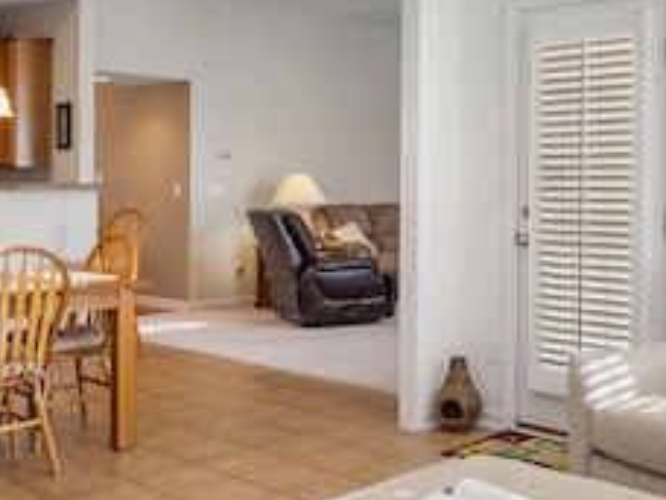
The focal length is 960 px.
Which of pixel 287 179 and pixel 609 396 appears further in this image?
pixel 287 179

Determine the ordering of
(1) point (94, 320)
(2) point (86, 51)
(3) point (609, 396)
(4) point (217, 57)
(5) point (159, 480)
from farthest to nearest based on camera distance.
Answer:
(4) point (217, 57) → (2) point (86, 51) → (1) point (94, 320) → (5) point (159, 480) → (3) point (609, 396)

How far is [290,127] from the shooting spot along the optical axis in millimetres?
9741

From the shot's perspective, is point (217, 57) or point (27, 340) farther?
point (217, 57)

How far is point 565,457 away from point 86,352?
2.25 m

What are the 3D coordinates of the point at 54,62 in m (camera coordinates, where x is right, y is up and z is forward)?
(-2.16, 1.50, 7.87)

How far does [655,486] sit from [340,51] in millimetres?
7754

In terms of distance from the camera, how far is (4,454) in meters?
4.55

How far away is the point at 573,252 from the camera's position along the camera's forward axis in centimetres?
442

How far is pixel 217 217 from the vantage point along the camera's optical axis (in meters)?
9.38

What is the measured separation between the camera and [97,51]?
326 inches

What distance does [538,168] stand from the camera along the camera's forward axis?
4.56 metres

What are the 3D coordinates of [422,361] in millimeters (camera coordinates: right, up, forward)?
(457, -542, 4769)

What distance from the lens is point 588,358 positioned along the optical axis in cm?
315

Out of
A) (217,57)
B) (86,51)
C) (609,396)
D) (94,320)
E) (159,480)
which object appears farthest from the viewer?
(217,57)

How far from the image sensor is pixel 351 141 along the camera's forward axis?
10235 millimetres

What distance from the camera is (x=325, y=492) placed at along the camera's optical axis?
385 cm

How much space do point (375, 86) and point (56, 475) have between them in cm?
695

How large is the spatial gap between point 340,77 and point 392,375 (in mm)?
4777

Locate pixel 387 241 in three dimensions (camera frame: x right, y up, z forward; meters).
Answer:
(0.58, 0.10, 9.78)

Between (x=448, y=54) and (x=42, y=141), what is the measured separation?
428cm

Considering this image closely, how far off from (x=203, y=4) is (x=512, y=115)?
4.95 m

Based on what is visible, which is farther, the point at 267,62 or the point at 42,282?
the point at 267,62
